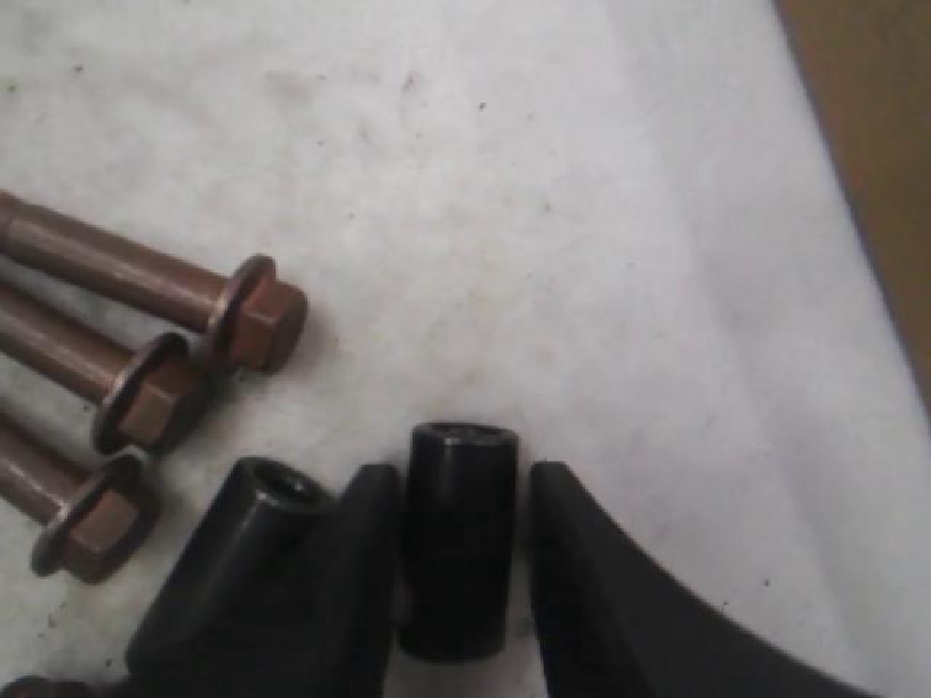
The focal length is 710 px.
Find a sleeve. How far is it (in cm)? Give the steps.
Position in the image: (460, 560)
Edge pixels: (452, 661), (464, 423)
Span in pixels = sqrt((464 - 452)^2 + (661 - 423)^2) = 238 px
Physical span: about 3.6 cm
Depth = focal length * physical span / span in pixels = 710 * 3.6 / 238 = 10.7 cm
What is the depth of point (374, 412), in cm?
12.3
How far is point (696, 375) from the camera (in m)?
0.127
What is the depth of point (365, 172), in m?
0.122
